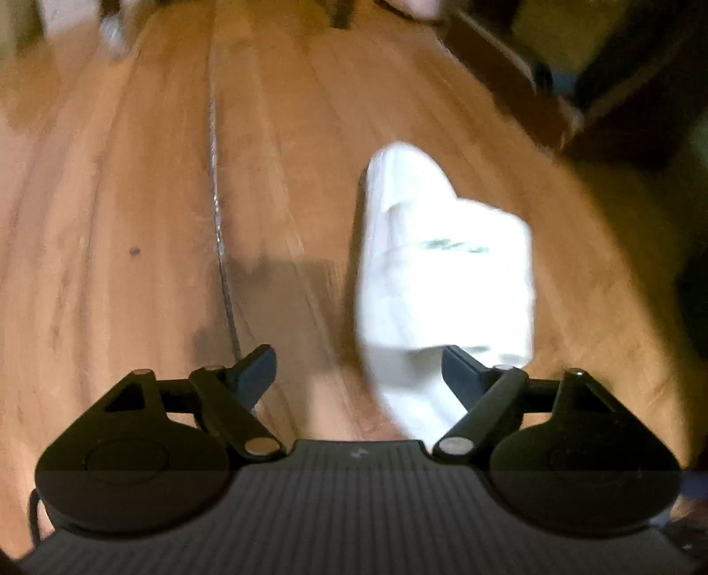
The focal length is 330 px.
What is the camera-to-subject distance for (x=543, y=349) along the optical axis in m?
0.284

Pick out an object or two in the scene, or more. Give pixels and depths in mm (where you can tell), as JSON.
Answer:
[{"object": "white slide slipper", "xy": [437, 283]}, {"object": "wooden floor", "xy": [132, 220], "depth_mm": 239}]

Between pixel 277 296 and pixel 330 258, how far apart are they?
2.17 inches

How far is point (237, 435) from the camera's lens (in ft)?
0.213

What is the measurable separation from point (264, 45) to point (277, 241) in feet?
1.191

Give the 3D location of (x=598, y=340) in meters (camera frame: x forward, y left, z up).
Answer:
(0.312, -0.283, -0.074)

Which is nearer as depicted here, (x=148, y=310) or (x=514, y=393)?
(x=514, y=393)

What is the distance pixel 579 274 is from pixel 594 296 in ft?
0.119

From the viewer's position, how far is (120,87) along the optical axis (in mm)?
304

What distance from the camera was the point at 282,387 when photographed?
0.217m

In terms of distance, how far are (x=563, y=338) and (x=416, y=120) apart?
1.035 ft

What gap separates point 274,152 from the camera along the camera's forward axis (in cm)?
30.8

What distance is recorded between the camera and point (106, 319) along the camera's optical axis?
7.89 inches

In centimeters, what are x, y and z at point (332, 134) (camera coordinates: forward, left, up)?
(33.9, 3.0, 15.8)

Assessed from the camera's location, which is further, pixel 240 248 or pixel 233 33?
pixel 233 33

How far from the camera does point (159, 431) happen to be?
2.34 inches

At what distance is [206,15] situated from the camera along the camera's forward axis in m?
0.428
